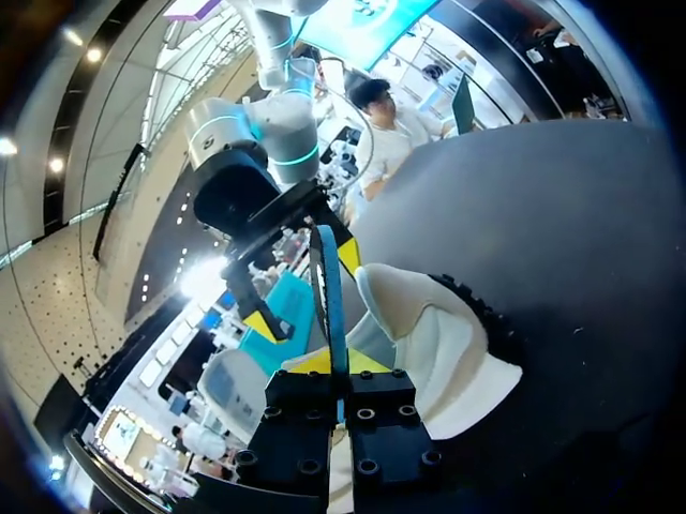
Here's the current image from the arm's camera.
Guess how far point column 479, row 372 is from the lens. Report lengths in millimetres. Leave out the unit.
103
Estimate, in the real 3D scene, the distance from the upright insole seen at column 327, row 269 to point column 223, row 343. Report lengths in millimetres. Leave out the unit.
6083
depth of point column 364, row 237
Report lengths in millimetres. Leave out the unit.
687
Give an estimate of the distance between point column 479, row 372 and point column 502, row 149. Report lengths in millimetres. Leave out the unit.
334
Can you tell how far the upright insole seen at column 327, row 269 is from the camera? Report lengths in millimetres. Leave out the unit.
96
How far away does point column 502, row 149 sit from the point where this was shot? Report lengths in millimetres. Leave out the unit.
257
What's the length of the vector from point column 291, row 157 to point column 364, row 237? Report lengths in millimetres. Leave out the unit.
397
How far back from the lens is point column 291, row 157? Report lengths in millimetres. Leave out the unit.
332
